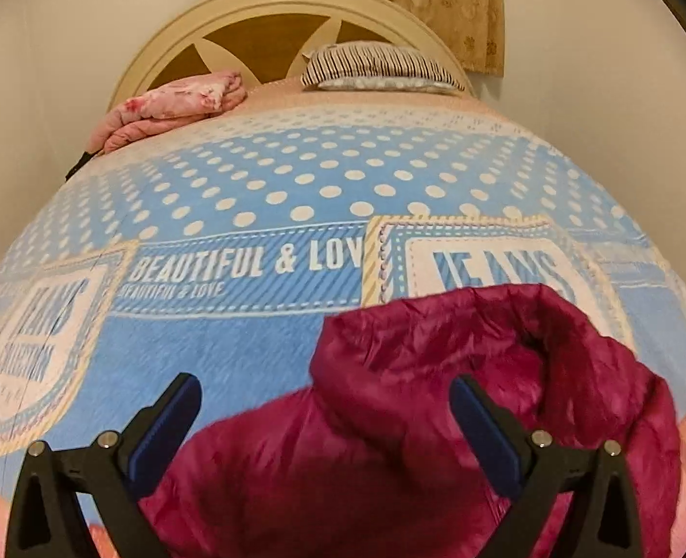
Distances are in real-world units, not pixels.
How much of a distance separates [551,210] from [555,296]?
0.29 metres

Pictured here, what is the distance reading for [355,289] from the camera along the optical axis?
27.8 centimetres

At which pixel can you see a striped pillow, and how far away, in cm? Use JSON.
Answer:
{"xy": [380, 68], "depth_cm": 90.4}

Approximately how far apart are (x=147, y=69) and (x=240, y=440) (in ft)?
5.28

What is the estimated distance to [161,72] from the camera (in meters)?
0.96

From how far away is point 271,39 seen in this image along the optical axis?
97.3 cm

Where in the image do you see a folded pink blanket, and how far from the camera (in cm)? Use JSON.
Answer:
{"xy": [171, 109], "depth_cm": 69.8}

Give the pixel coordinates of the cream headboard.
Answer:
(278, 12)

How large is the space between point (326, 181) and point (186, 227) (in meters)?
0.21

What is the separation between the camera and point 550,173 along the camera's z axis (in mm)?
490

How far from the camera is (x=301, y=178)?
0.43m

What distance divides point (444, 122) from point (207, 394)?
2.537ft

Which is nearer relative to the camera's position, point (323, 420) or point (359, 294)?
point (323, 420)

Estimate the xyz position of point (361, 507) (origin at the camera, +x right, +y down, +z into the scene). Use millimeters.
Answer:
(13, 126, 129)

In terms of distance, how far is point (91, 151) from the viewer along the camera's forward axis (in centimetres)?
71.4

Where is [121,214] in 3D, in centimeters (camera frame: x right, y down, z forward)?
(-37.9, -11.6, 40.0)

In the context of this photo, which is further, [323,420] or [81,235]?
[81,235]

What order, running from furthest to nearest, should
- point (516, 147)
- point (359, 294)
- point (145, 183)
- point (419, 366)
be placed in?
point (516, 147) → point (145, 183) → point (359, 294) → point (419, 366)

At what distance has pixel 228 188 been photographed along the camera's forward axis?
421mm

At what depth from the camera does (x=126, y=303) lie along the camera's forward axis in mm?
262
